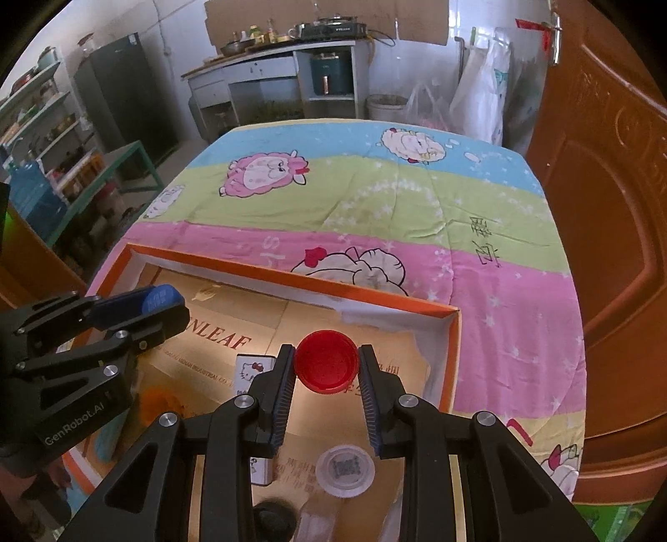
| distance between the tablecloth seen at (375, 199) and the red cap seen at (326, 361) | 175 millimetres |
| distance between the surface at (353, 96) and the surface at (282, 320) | 1506 millimetres |
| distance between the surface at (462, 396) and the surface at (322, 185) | 234 millimetres |
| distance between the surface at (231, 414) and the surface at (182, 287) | 168 millimetres |
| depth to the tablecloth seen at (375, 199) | 236 millimetres |
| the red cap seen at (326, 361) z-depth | 114 millimetres |
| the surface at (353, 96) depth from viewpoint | 1182 millimetres |
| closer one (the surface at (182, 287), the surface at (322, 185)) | The surface at (182, 287) |
